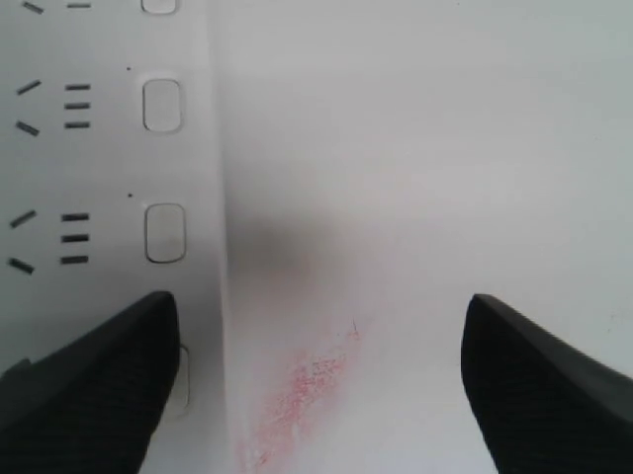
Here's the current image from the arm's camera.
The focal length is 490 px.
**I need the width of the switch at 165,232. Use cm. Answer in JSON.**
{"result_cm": 1.1}

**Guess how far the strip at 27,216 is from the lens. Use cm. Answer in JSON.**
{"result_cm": 14.4}

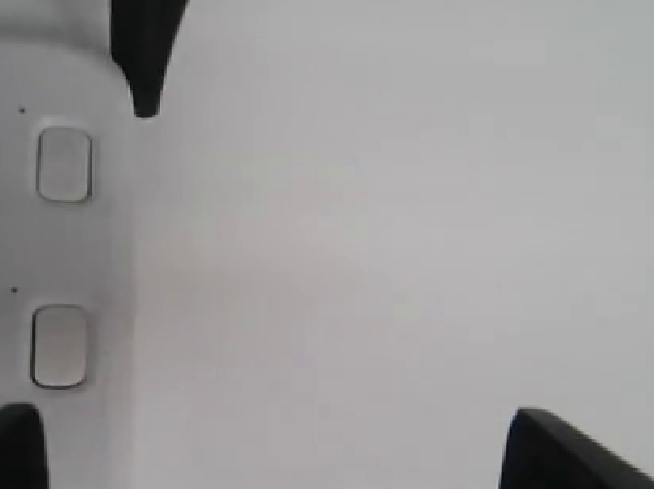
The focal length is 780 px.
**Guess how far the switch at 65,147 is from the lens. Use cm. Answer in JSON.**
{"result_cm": 17.8}

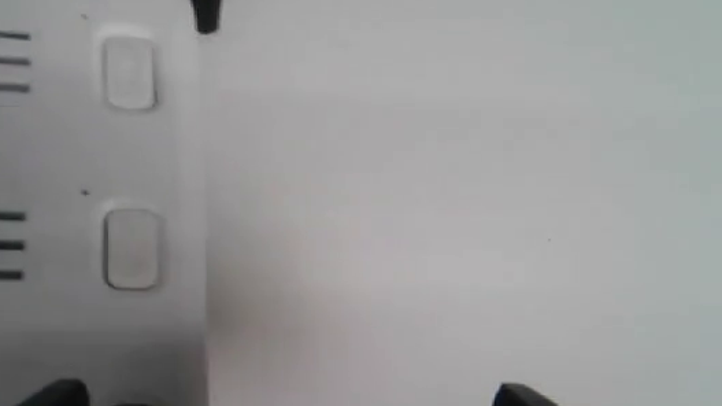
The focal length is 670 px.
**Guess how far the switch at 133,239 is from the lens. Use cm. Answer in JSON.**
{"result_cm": 14.6}

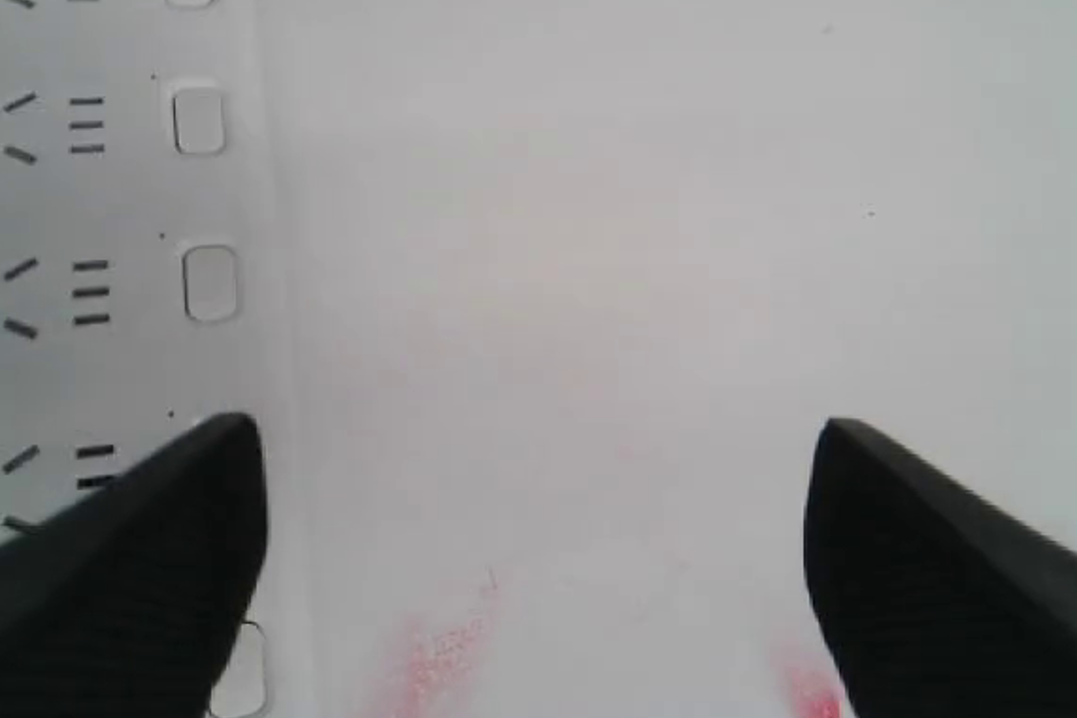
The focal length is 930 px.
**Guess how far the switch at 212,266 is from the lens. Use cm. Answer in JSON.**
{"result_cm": 21.8}

